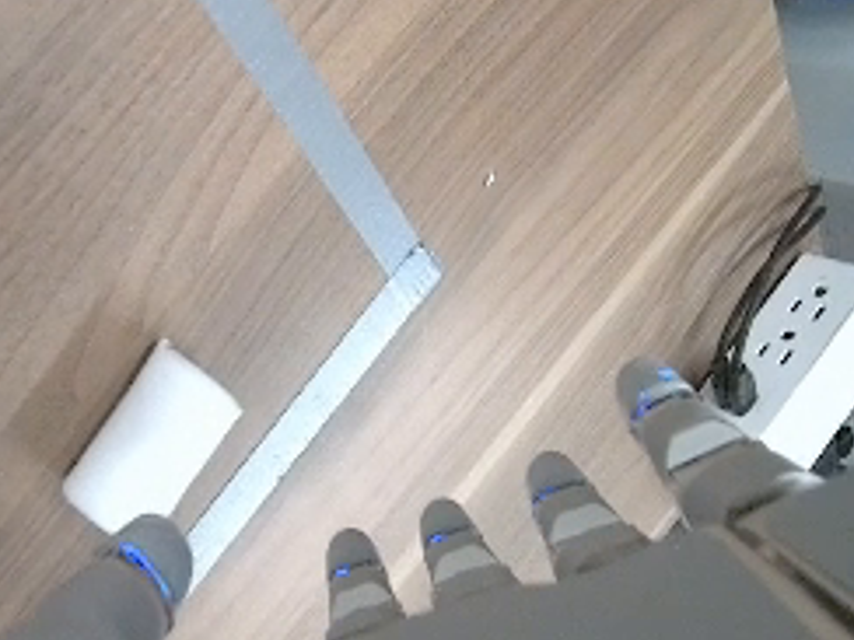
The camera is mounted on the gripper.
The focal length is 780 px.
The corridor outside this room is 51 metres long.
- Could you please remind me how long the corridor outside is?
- 51 metres
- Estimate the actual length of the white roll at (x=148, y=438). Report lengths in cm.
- ~5.3 centimetres
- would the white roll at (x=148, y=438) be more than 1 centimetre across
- Yes
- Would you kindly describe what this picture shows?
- Grey robotic fingers with blue accents reach over a wood-grain surface with two joined light-coloured strips, a white rounded object on the left and a white power strip with a black cable on the right.
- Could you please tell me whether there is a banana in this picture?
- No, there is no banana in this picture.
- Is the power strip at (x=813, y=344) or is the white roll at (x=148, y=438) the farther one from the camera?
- The power strip
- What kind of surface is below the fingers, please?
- A wood-grain surface
